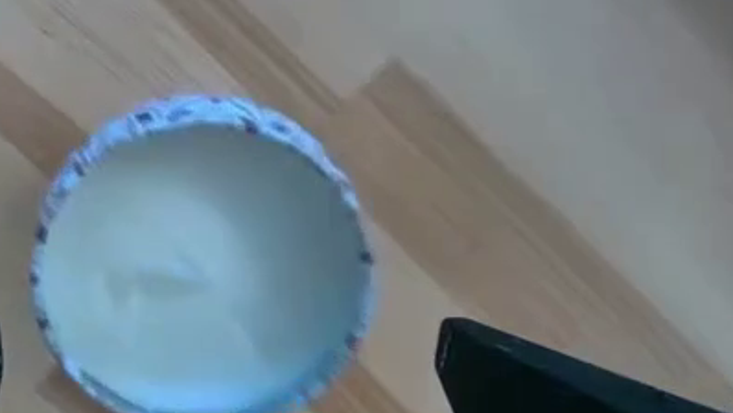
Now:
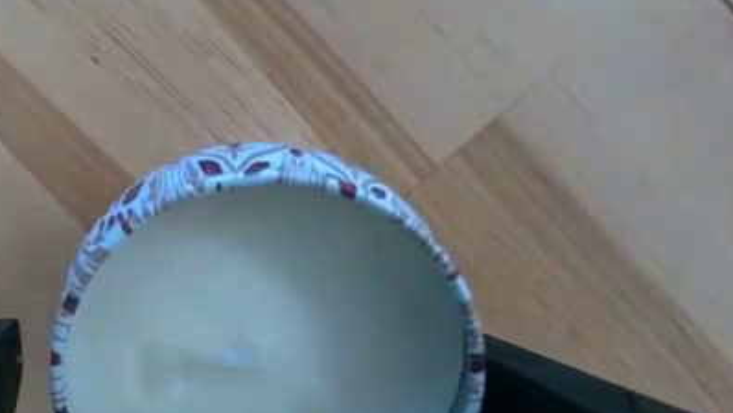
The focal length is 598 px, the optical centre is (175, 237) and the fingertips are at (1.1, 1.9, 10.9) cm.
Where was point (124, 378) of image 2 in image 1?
[95, 295]
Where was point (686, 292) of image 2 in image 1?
[570, 208]
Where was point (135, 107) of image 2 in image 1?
[83, 72]
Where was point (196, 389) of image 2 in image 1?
[155, 302]
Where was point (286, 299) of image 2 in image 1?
[212, 219]
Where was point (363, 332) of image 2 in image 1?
[277, 242]
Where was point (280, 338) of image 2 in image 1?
[217, 254]
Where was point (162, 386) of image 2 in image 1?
[128, 299]
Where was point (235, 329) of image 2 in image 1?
[179, 249]
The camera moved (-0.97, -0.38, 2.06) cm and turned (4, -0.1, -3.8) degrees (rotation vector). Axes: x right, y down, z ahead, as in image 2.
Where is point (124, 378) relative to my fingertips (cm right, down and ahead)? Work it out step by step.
Same point in image 1: (95, 295)
Lens distortion: small
With the camera's turn undone = (95, 295) rotated by (-4, 0.1, 3.8) degrees = (90, 332)
Disparity in y = 332 - 378 = -46 px
Pixels from centre = 332 - 237 = 95 px
Depth = (focal length * move down - pixels from centre * move ahead) / disparity = (598 * (-0.38) - 95 * 2.06) / (-46) = (-227.24 - 195.7) / (-46) = -422.94 / (-46) = 9.2 cm
Right of the camera = (x - centre x) * depth / focal length = (124 - 175) * 9.2 / 598 = -0.8 cm
Down from the camera = (y - centre y) * depth / focal length = (378 - 237) * 9.2 / 598 = 2.2 cm
Offset = (right, down, depth) - fingertips = (-0.8, 2.2, 9.2) - (1.1, 1.9, 10.9) = (-1.9, 0.3, -1.7) cm
Would the fingertips close on that exact spot? yes
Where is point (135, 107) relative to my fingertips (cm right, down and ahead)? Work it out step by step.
Same point in image 1: (83, 72)
Lens distortion: small
With the camera's turn undone = (83, 72) rotated by (-4, 0.1, 3.8) degrees = (95, 111)
Disparity in x = 95 - 135 = -40 px
Pixels from centre = 95 - 175 = -80 px
Depth = (focal length * move right - pixels from centre * move ahead) / disparity = (598 * (-0.97) - (-80) * 2.06) / (-40) = (-580.06 - (-164.8)) / (-40) = -415.26 / (-40) = 10.4 cm
Right of the camera = (x - centre x) * depth / focal length = (135 - 175) * 10.4 / 598 = -0.7 cm
Down from the camera = (y - centre y) * depth / focal length = (107 - 237) * 10.4 / 598 = -2.3 cm
Offset = (right, down, depth) - fingertips = (-0.7, -2.3, 10.4) - (1.1, 1.9, 10.9) = (-1.8, -4.2, -0.5) cm
Would the fingertips close on that exact spot? no
